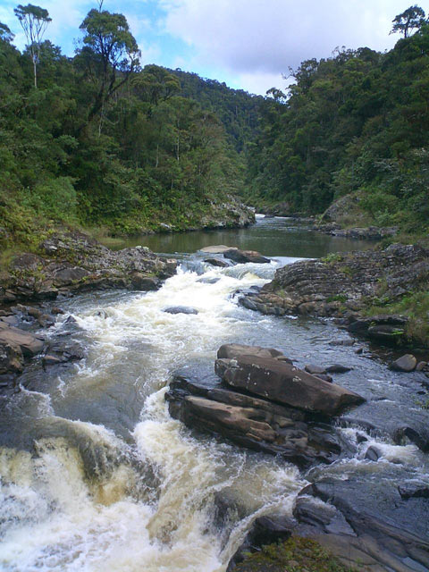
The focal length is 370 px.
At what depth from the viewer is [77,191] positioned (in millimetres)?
26656

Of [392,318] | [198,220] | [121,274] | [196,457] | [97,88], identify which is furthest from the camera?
[198,220]

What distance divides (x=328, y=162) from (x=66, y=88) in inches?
1396

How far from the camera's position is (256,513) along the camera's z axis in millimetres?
5035

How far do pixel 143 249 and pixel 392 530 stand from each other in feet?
54.8

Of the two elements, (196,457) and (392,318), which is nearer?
(196,457)

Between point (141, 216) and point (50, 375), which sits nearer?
point (50, 375)

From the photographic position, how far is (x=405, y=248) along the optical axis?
1461 centimetres

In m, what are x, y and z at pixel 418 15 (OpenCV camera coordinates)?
(27.75, -36.74, 50.72)

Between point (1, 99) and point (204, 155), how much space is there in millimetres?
22036

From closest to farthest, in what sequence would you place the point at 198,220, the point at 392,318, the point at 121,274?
1. the point at 392,318
2. the point at 121,274
3. the point at 198,220

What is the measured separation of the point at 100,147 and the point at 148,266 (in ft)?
46.5

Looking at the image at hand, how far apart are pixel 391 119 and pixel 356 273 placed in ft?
103

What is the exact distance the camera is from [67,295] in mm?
14406

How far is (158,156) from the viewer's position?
3644 cm

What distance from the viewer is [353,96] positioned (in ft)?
152

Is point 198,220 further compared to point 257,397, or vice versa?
point 198,220

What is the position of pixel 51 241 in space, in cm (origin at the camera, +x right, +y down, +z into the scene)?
(-706, -192, 1616)

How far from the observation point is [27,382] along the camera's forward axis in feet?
26.7

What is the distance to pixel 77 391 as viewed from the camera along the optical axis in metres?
7.87

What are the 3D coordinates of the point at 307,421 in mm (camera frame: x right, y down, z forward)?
(1669, 2419, 6668)

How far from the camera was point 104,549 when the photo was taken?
485 centimetres

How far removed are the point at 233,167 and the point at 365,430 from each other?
5429cm
